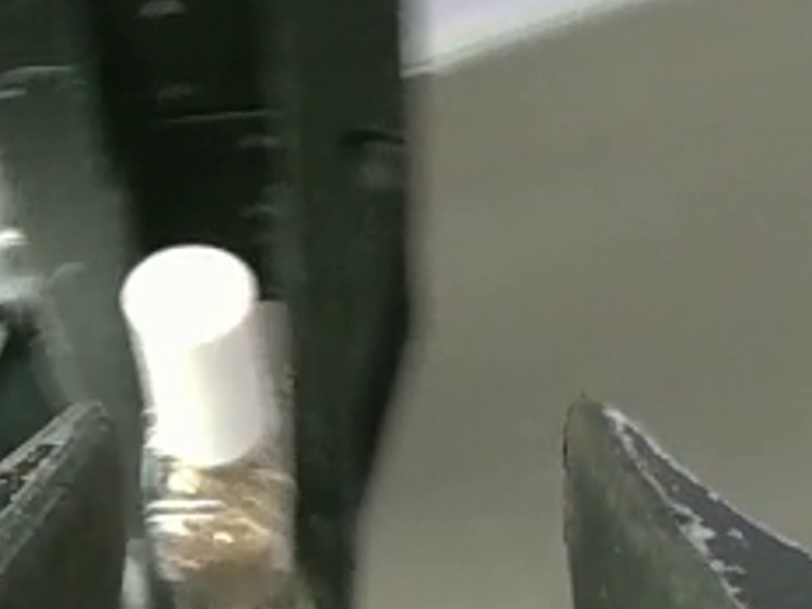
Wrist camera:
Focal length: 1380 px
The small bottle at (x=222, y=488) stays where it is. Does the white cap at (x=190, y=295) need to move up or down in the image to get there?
down
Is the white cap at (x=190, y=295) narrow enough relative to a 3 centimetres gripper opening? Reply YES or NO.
YES
